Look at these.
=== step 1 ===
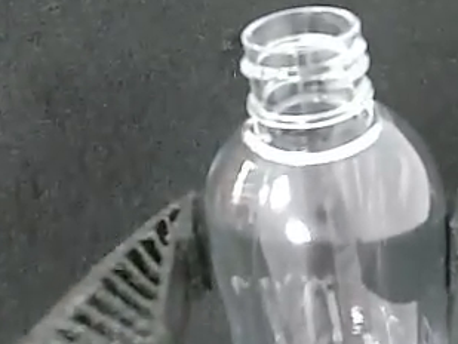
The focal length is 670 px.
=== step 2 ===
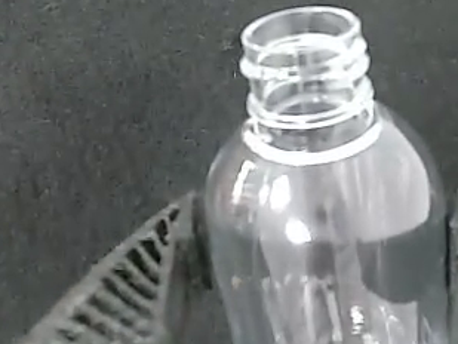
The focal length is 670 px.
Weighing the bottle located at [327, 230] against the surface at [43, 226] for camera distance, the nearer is the bottle located at [327, 230].
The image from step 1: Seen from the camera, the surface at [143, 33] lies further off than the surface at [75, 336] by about 175 millimetres.
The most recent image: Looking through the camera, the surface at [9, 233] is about 262 millimetres away.
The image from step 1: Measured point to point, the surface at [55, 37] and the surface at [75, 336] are 203 millimetres apart.
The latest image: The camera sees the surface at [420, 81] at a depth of 252 millimetres.
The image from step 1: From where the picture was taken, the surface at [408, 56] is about 255 millimetres away.
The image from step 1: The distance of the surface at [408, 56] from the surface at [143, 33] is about 107 millimetres.
